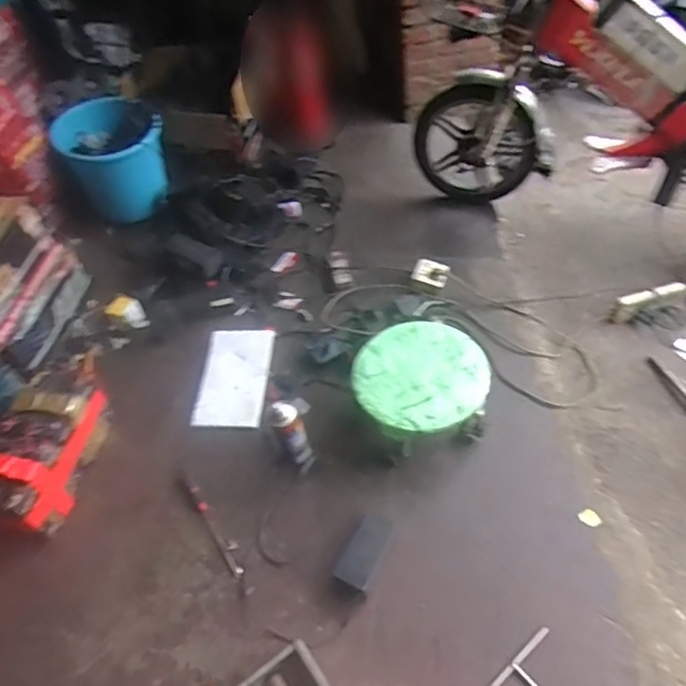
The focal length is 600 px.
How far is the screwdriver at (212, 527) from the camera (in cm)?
141.4
